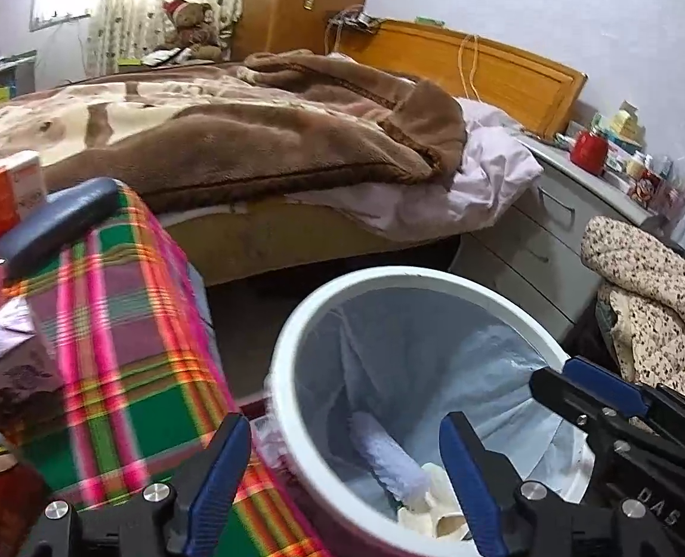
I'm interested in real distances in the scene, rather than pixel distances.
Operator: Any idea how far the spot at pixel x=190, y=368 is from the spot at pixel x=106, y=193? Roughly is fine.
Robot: My estimate is 22 cm.
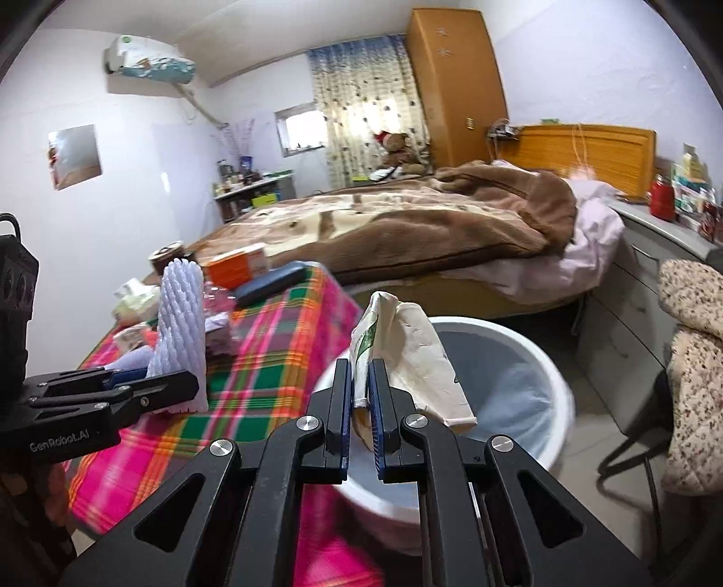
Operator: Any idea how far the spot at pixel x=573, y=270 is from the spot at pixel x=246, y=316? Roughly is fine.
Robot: My estimate is 70 cm.
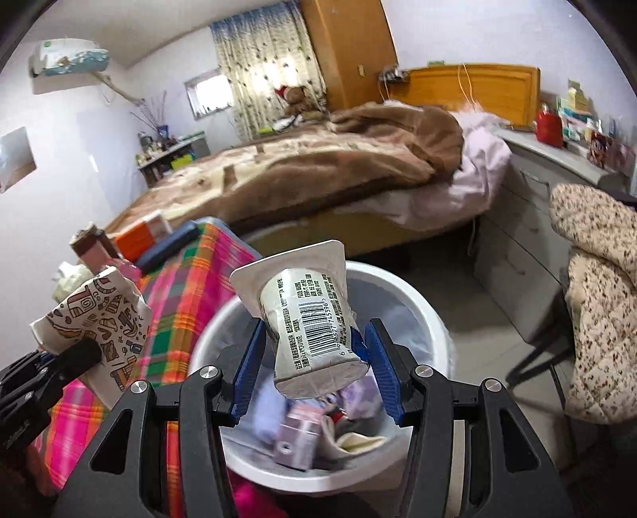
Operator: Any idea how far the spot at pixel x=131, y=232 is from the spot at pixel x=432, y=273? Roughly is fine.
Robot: My estimate is 98 cm.
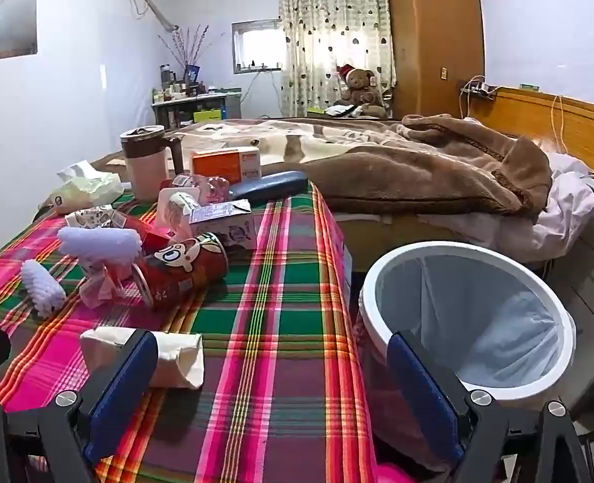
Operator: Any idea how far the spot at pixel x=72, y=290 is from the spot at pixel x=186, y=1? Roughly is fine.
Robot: My estimate is 317 cm.
